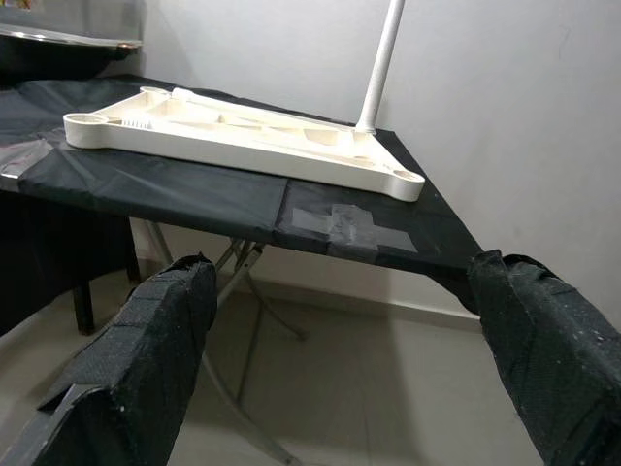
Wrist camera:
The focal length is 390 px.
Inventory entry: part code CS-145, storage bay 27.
How far is the spot at pixel <107, 348> located from the tabletop at pixel <244, 130>? Tell me briefly. 72.0 cm or so.
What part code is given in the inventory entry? The part code is CS-145.
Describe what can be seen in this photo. A cream-coloured plastic frame with an upright pole at one corner lies on a table covered in black material, which is patched with tape. The table stands on thin metal legs on a pale tiled floor, in front of a plain light wall. Two dark, wrapped gripper fingers reach in from the lower left and lower right.
distance from the spot at pixel <366, 122> to the spot at pixel <244, 185>? Tell me briefly. About 50.5 cm.
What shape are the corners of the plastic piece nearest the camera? They are rounded.
What distance is there between the spot at pixel <550, 299> and the spot at pixel <593, 435>? Tell me briefly. Approximately 2.3 cm.
depth of the spot at pixel <253, 190>
Tell me briefly. About 57.6 cm from the camera.
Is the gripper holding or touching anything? No, there is nothing between its fingers and it doesn't appear to be touching anything.
